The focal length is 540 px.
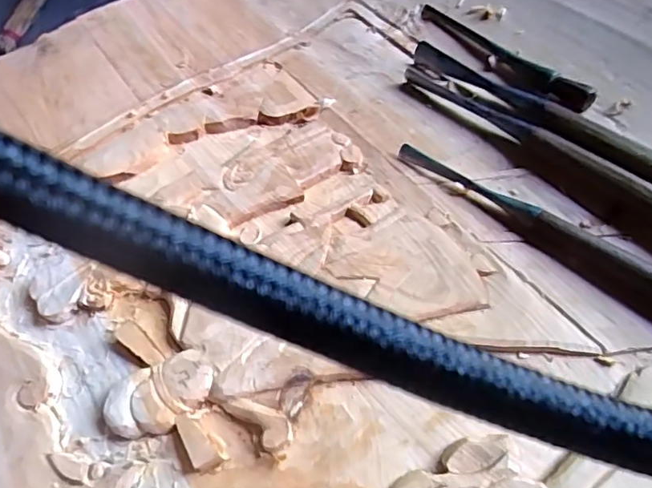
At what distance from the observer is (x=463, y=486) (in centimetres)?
21.0

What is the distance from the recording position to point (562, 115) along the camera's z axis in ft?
1.04

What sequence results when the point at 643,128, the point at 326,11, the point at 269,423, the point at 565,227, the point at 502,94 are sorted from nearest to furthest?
the point at 269,423
the point at 565,227
the point at 643,128
the point at 502,94
the point at 326,11

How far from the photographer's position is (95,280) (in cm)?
28.5

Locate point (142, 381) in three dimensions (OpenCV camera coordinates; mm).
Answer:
(-86, 65, 250)

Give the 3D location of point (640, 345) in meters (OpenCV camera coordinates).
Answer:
(0.146, 0.047, 0.251)

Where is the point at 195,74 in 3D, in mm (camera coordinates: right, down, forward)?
(-93, -120, 382)

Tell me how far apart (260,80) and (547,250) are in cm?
22.4

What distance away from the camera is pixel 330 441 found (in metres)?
0.23

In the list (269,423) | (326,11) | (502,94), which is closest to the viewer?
(269,423)

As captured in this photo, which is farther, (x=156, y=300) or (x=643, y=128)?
(x=643, y=128)

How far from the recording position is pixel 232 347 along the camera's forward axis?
0.832ft

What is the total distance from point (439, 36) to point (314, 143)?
129 millimetres

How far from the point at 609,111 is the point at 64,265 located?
32.8cm

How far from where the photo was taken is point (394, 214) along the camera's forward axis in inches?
11.89

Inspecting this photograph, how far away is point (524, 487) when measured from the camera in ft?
0.69

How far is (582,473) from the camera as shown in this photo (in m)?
0.21

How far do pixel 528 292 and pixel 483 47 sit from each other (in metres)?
0.18

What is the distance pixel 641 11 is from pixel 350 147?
0.20 meters

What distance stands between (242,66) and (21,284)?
209 mm

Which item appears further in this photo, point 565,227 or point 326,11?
point 326,11

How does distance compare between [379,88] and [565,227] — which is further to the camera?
[379,88]

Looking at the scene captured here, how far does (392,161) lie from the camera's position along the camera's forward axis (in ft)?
1.08
